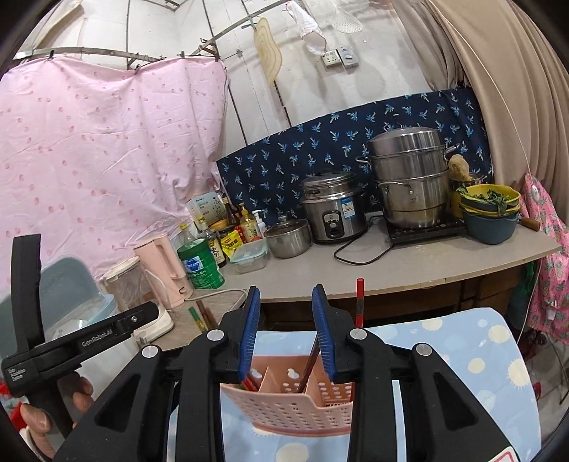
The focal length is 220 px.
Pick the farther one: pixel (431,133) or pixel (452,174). In terms of distance to the camera, between pixel (431,133) and pixel (452,174) the larger belongs to pixel (452,174).
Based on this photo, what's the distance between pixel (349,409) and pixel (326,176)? The estimated distance from pixel (326,176) to pixel (349,409) is 751 millimeters.
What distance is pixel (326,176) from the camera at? The depth of pixel (326,176) is 803 millimeters.
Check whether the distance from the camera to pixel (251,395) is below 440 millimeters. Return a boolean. true
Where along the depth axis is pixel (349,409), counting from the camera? The estimated depth of pixel (349,409) from the camera is 203 millimeters.
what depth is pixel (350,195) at Pixel (350,195) appears at a camera distance of 781 millimeters.
